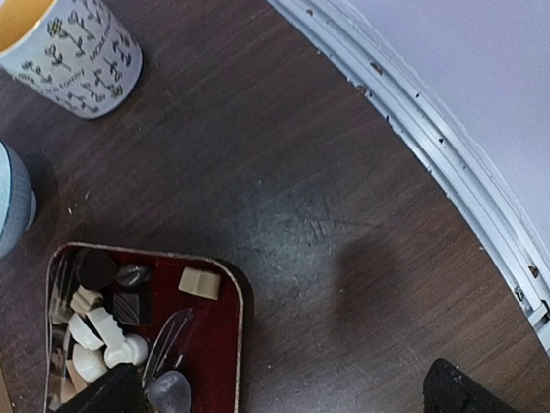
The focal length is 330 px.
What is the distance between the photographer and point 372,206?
0.719ft

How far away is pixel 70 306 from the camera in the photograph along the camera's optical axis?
0.717 feet

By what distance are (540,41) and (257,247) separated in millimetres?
221

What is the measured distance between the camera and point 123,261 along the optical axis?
8.95 inches

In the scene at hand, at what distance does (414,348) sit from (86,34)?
309mm

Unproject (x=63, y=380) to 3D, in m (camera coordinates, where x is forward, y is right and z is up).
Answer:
(0.210, -0.174, -0.142)

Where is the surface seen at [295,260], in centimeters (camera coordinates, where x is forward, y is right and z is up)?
(22.1, 1.4, -3.6)

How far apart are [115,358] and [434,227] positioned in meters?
0.24

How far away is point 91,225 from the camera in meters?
0.25

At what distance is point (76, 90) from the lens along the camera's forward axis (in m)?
0.21

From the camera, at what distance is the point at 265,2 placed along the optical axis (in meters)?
0.26

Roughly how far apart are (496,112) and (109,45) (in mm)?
288

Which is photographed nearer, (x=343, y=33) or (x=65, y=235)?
(x=65, y=235)

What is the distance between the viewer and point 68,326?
21.9 cm

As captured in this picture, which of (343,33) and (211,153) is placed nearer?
(211,153)

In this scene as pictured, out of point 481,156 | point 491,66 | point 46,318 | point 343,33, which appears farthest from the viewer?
point 343,33

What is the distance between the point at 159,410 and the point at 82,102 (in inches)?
9.41

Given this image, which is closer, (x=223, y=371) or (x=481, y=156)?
(x=223, y=371)

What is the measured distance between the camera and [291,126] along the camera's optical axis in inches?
9.31

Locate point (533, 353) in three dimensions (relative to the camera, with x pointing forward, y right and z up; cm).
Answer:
(18.3, 19.6, -11.1)

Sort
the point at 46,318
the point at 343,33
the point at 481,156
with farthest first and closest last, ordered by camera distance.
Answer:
1. the point at 343,33
2. the point at 481,156
3. the point at 46,318

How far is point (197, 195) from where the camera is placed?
0.781ft

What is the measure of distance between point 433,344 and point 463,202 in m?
0.11
